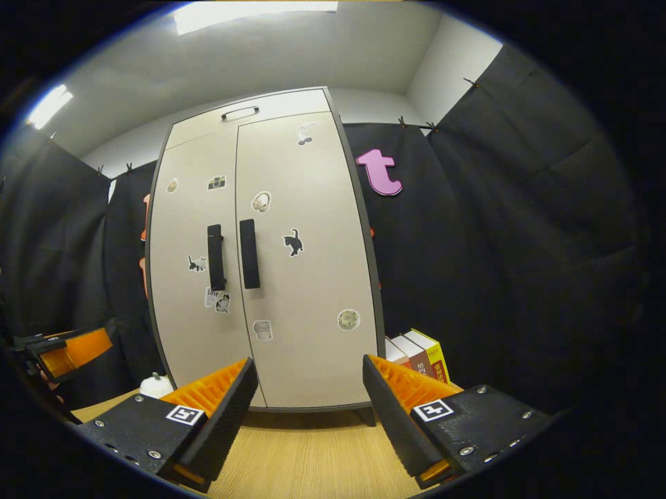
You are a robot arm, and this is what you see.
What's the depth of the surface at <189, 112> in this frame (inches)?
About 60.5 in.
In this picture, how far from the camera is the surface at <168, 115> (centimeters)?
About 149.6 cm.
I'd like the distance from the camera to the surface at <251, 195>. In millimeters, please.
About 440 mm.
